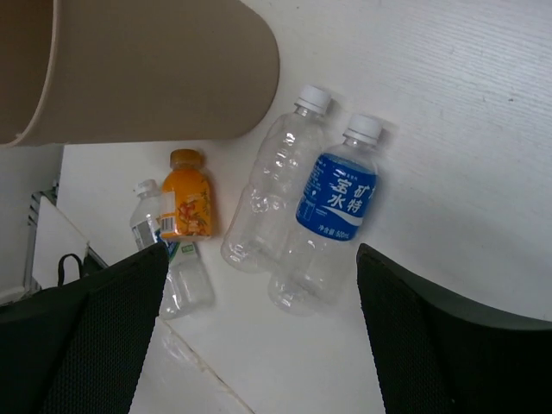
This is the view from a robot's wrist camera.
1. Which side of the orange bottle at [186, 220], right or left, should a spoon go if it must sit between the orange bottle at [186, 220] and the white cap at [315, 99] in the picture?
Right.
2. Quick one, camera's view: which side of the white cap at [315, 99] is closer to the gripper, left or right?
Left.
